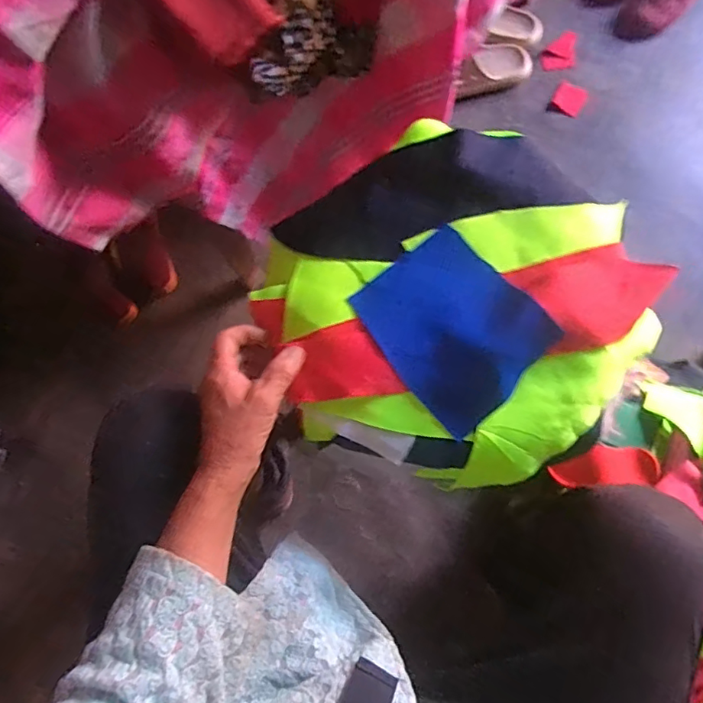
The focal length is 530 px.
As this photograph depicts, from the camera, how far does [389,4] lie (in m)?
0.583

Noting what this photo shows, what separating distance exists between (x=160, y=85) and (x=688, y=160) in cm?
92.5

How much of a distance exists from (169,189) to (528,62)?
0.772 meters

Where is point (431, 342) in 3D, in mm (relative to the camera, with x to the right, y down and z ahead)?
(67, -7, 442)

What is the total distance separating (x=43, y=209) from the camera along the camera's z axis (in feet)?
1.563

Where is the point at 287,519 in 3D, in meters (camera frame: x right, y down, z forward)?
(-0.100, 0.265, 0.827)

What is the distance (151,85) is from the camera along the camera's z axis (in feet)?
1.528

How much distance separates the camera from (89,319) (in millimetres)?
902

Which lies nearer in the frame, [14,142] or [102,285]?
[14,142]

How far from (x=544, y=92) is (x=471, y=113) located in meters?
0.167

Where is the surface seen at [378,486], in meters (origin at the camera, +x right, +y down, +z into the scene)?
(0.043, 0.215, 0.838)

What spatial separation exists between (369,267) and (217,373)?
0.158 metres

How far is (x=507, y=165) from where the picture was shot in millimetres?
461

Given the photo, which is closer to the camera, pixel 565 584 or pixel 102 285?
pixel 565 584

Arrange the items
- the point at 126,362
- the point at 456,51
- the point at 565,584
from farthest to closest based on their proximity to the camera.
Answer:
the point at 126,362 > the point at 456,51 > the point at 565,584

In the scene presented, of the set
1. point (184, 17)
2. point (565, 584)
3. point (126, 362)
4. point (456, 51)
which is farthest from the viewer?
point (126, 362)

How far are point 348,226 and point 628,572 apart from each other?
1.214ft

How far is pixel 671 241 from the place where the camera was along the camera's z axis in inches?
35.73

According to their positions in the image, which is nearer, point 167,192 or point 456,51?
point 167,192

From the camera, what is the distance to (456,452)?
1.416 ft

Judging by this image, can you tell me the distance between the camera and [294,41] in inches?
19.92

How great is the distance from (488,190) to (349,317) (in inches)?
6.46

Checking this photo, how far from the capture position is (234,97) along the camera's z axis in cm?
55.4
